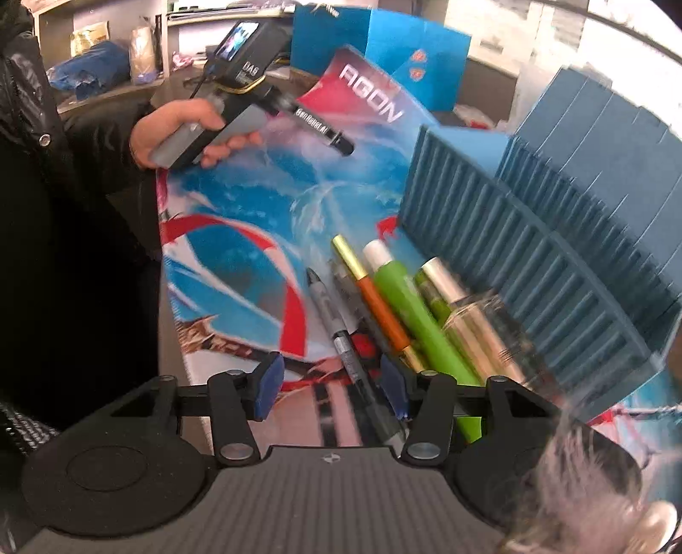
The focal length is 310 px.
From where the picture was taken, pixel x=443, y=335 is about 17.2 cm away.
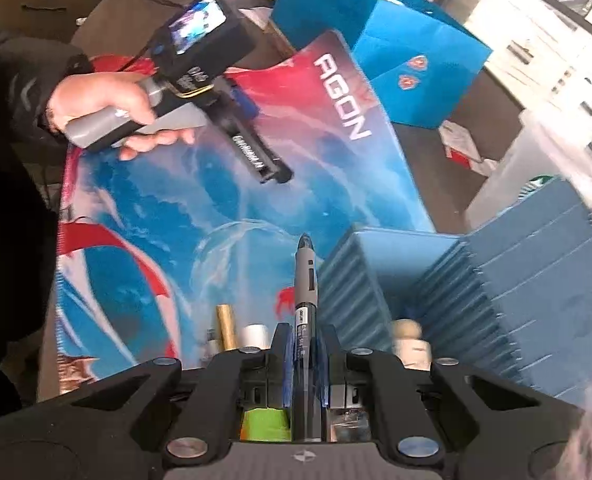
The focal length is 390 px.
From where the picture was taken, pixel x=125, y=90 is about 29.0 cm away.
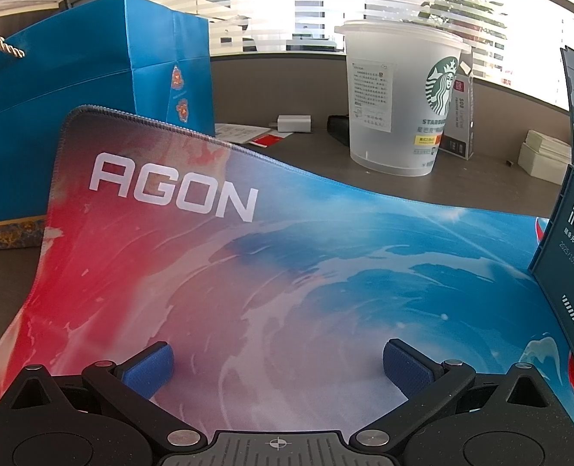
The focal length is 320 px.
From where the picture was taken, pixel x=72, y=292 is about 18.7 cm away.
